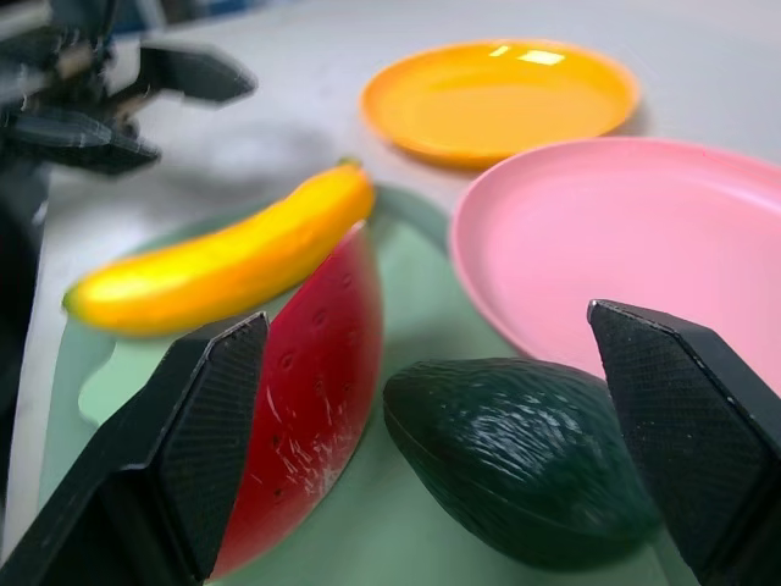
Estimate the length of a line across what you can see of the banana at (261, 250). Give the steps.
True size ≈ 14.6 cm
Opposite edges: (90, 325), (372, 202)
Apparent size = sqrt((372 - 90)^2 + (325 - 202)^2) = 308 px
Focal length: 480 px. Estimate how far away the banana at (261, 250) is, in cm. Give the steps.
Distance = focal length * true size / apparent size = 480 * 14.6 / 308 = 22.8 cm
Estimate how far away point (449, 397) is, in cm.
14.1
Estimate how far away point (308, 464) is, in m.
0.151
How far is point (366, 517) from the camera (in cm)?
16.2
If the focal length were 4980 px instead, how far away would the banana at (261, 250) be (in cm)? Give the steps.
Distance = focal length * true size / apparent size = 4980 * 14.6 / 308 = 236.1 cm
